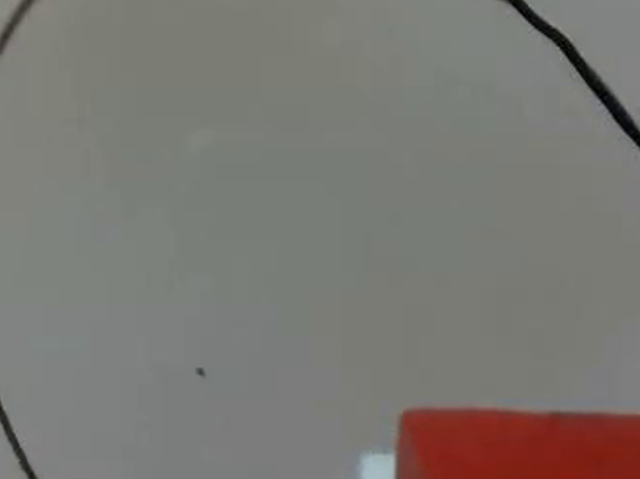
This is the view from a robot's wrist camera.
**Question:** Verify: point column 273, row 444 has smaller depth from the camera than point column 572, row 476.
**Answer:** no

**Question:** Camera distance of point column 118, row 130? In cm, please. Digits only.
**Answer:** 21.6

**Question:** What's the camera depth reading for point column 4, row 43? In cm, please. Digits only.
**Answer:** 21.4

